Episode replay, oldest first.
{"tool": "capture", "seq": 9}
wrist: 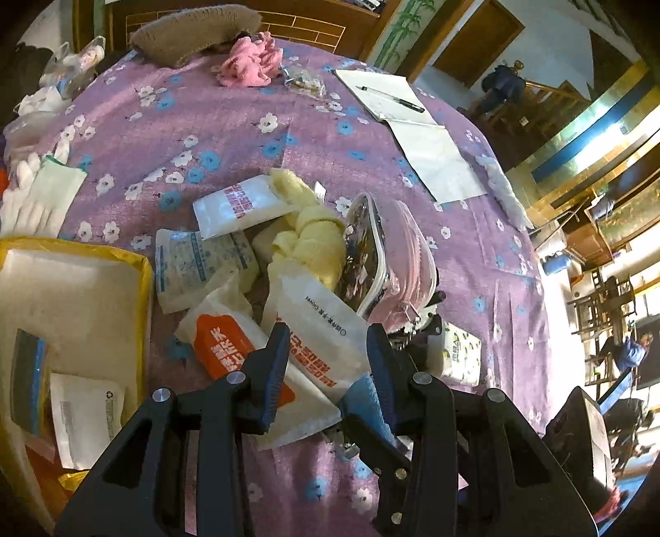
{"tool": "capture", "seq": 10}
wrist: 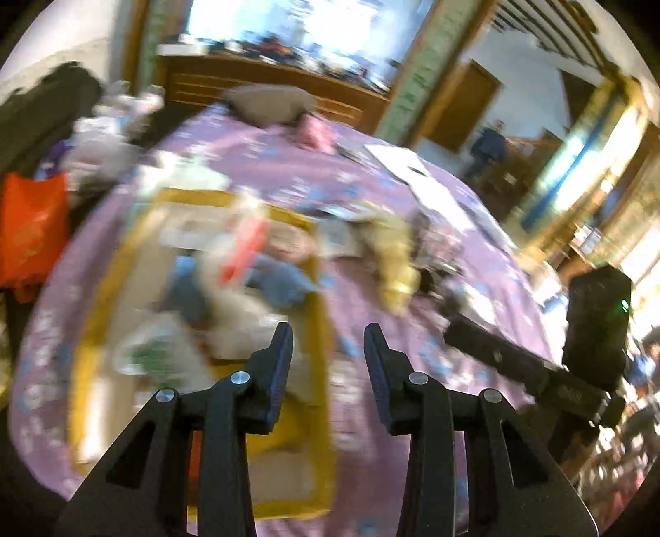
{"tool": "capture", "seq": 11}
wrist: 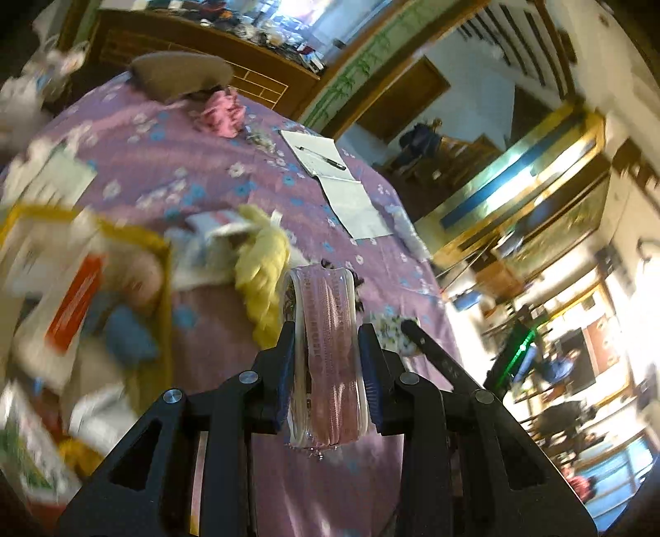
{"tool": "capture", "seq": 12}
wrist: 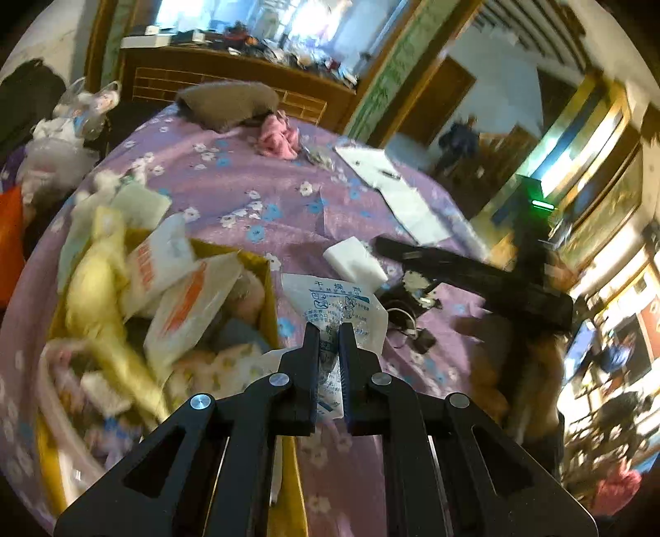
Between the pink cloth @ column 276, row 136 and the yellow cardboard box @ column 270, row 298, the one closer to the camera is the yellow cardboard box.
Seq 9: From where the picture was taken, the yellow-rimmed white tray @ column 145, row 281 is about thirteen centimetres away.
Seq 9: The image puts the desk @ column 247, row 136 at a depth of twenty-four centimetres.
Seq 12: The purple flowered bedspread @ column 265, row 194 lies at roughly thirty-six centimetres from the camera.
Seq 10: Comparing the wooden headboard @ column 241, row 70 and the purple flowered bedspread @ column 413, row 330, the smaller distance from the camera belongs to the purple flowered bedspread.
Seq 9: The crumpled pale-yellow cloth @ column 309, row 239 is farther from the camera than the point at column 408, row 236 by three centimetres.
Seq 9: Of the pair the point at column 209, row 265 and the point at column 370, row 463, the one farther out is the point at column 209, row 265.
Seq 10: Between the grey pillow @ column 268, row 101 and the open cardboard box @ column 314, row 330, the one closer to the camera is the open cardboard box.
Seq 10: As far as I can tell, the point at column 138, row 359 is fifteen centimetres from the camera.
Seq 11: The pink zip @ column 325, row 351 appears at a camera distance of eleven centimetres.
